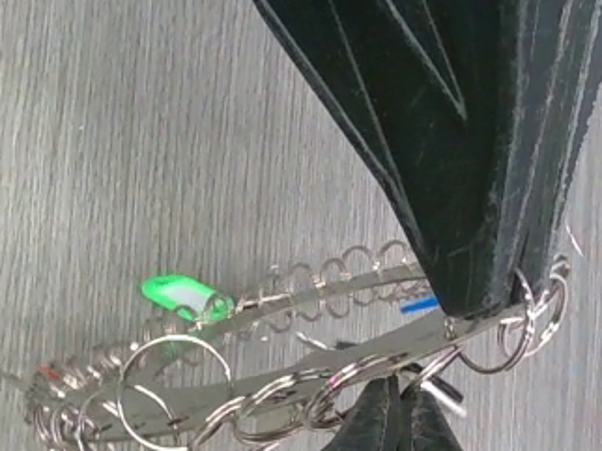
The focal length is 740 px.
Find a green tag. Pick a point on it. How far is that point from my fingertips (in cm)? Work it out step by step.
Where the fingertips would meet: at (396, 404), depth ≈ 14.9 cm
Green tag: at (184, 298), depth ≈ 31.9 cm
Forward = object depth - fingertip depth = 31.9 - 14.9 = 17.0 cm
Right of the fingertips ≈ -9.6 cm
Down from the fingertips ≈ -2.5 cm
Total distance = √(forward² + right² + down²) = √(17.0² + (-9.6)² + (-2.5)²) = 19.7 cm
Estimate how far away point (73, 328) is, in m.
0.299
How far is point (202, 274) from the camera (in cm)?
32.9
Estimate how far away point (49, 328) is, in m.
0.294
